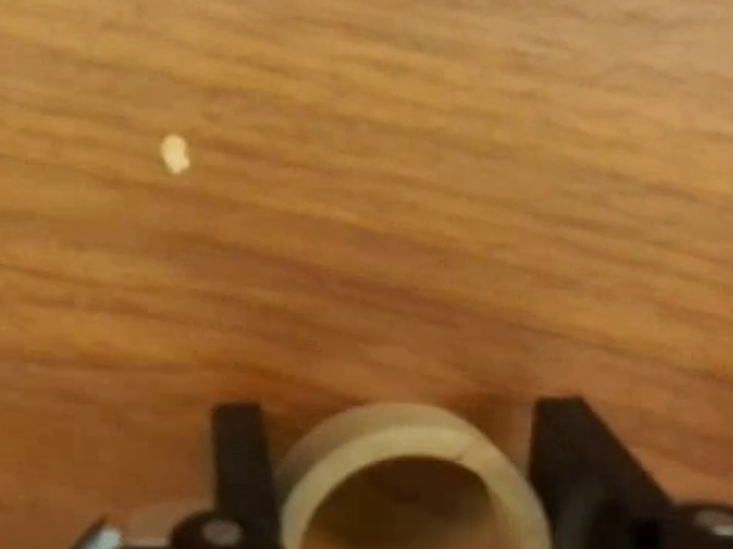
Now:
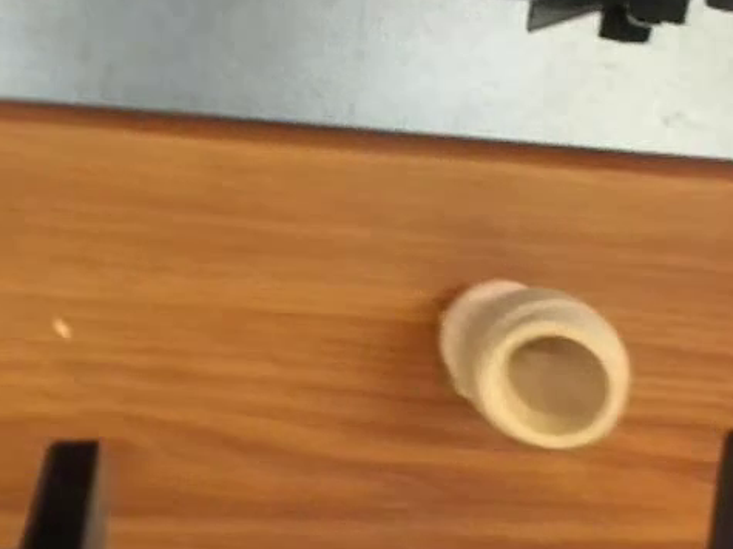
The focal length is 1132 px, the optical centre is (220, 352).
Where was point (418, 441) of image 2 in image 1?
out of view
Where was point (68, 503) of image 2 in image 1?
on the gripper
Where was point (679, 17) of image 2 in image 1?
out of view
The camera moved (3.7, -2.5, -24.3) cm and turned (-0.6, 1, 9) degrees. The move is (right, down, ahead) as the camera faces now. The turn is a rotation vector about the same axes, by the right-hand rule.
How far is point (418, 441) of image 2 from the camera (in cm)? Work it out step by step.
Match in image 1: out of view, so can't triangulate
Depth: about 43.0 cm
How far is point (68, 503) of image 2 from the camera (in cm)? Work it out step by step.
Match in image 1: it moves with the camera, so can't triangulate
Depth: about 13.6 cm
